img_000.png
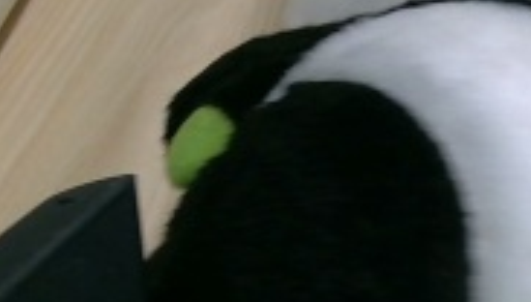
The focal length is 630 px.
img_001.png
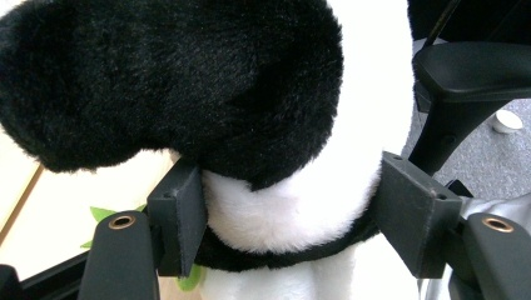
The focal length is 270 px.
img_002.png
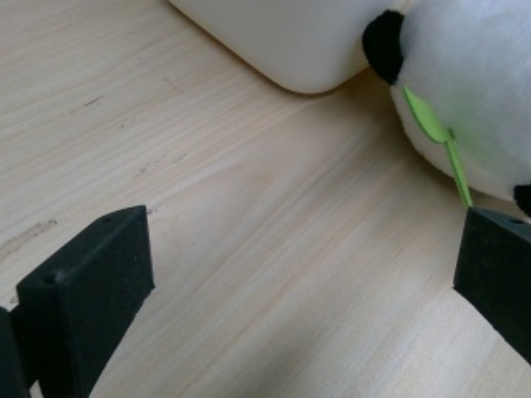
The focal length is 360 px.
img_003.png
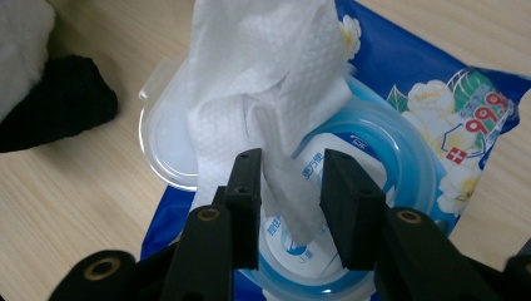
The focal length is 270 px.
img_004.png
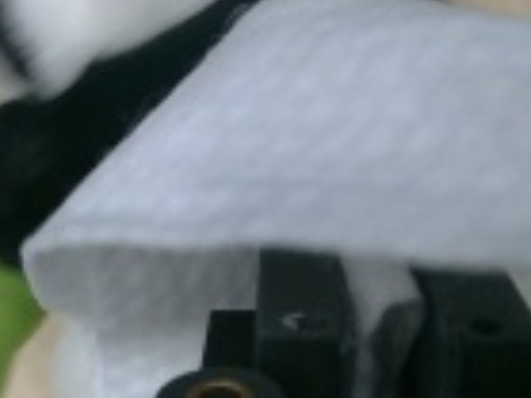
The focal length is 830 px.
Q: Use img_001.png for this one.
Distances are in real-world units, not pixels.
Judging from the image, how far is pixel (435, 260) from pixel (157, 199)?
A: Around 7.3cm.
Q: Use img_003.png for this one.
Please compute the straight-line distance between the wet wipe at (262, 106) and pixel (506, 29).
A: Around 18.5cm.
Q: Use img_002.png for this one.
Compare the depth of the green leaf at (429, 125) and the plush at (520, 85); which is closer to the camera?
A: The plush.
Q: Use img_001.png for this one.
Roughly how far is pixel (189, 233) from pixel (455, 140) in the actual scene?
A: Around 49.4cm.
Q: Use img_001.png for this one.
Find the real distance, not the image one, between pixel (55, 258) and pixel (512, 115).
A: Around 169.0cm.
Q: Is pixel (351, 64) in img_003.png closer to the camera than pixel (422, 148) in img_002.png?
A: Yes.
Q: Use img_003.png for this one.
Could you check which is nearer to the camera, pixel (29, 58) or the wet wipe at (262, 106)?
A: The wet wipe at (262, 106).
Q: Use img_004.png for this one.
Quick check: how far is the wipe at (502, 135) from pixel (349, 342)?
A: Around 2.7cm.
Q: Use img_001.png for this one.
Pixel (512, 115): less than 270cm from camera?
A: Yes.
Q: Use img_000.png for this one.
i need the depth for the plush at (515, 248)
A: Around 9.4cm.
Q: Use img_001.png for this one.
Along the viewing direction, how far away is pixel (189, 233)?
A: Around 7.6cm.
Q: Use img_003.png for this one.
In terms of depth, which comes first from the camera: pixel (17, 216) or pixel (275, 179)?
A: Pixel (275, 179).
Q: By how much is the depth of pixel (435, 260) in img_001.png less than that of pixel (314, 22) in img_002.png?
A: 11.2cm.
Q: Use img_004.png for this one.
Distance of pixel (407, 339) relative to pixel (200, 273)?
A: Around 3.3cm.
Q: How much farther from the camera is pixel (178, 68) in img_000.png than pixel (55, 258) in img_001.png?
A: 7.7cm.
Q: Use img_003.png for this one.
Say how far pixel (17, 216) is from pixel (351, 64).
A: Around 25.7cm.
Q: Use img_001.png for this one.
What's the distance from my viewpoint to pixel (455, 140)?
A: Around 44.1cm.
